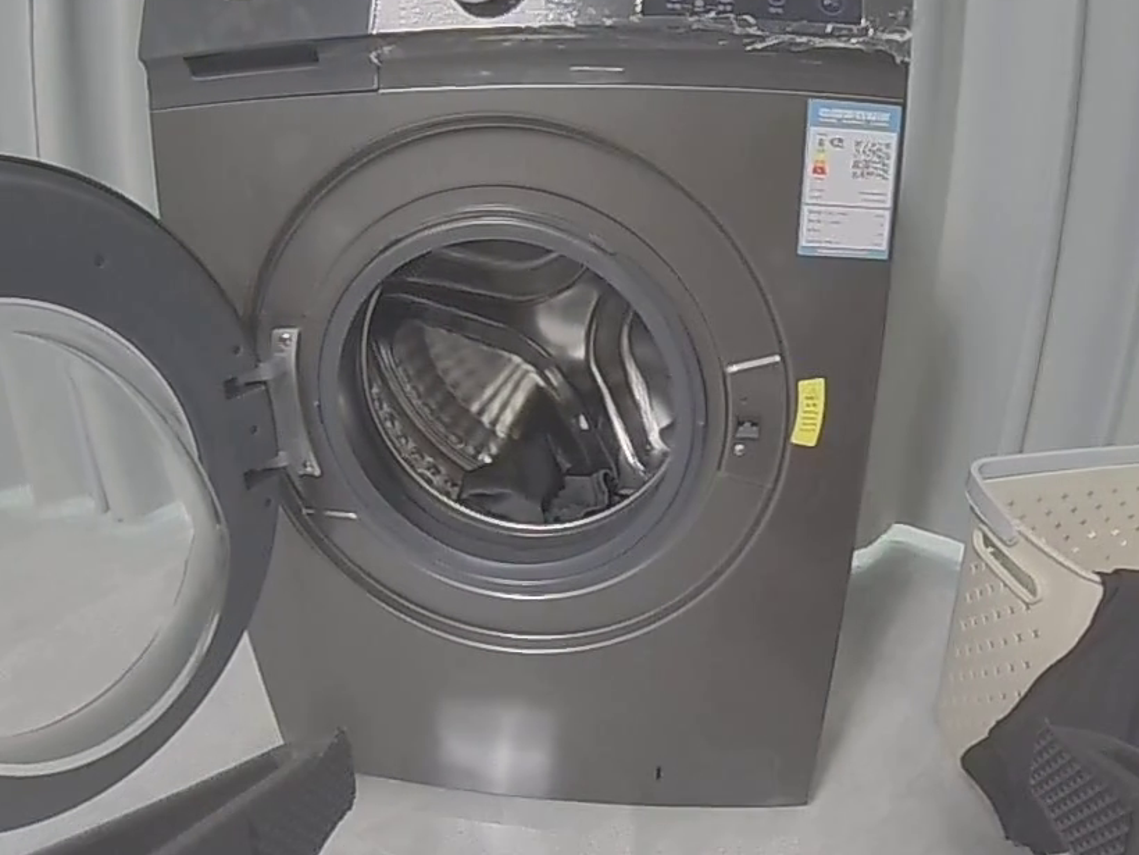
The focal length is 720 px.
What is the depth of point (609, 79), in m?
0.48
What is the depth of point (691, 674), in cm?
64.7
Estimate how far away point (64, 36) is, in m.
0.90
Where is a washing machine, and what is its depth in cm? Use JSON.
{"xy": [478, 369], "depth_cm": 87.6}
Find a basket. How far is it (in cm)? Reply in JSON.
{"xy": [1081, 516], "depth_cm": 83.4}
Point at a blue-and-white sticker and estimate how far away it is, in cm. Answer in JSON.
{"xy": [849, 182], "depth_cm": 49.9}
